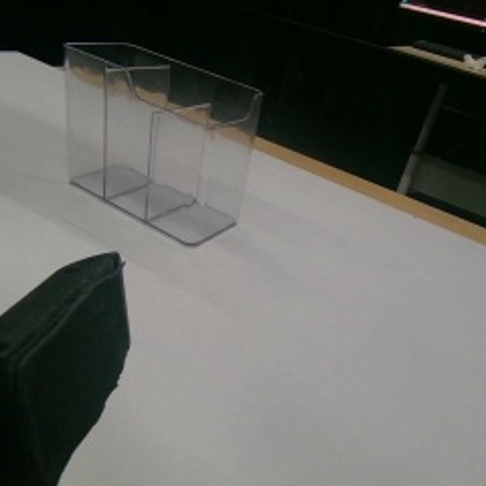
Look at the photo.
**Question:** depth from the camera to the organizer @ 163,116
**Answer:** About 26.6cm.

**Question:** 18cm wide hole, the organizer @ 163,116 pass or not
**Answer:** Yes.

